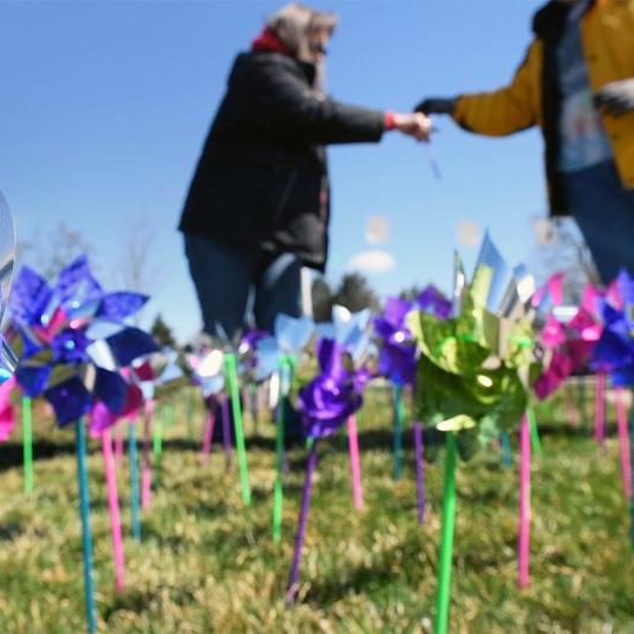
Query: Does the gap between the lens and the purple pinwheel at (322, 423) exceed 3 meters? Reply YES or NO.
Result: NO.
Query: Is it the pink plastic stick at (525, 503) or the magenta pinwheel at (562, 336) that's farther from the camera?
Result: The magenta pinwheel.
